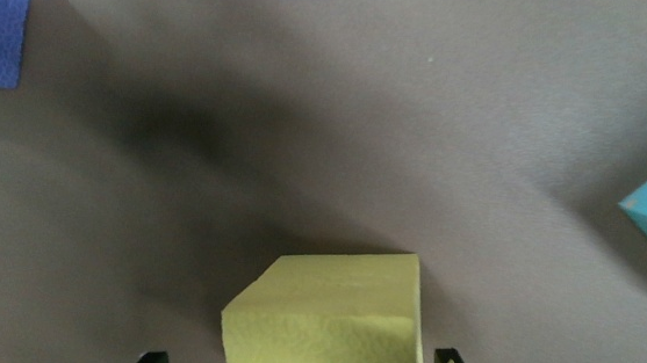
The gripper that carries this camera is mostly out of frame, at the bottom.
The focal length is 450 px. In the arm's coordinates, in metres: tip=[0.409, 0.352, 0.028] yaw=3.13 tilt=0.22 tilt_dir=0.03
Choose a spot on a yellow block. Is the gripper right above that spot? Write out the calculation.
Yellow block: at (328, 361)
Going straight down, the gripper lands at: (303, 356)
Offset right in the picture ≈ 0.017 m
Offset up in the picture ≈ 0.018 m
Picture right, in the arm's axes = (cos(yaw), sin(yaw)) = (cos(3.13), sin(3.13)) = (-1.000, 0.012)
Picture up, in the arm's axes = (-sin(yaw), cos(yaw)) = (-0.012, -1.000)
Move = offset right × picture right + offset up × picture up = 0.017 × (-1.000, 0.012) + 0.018 × (-0.012, -1.000) = (-0.017, -0.018) m
New position = tip + move = (0.409, 0.352) + (-0.017, -0.018) = (0.392, 0.334) m
Length of the move = √((-0.017)² + (-0.018)²) = 0.025 m
Lined up (within 0.02 m)? 0.025 ≥ 0.02, so no
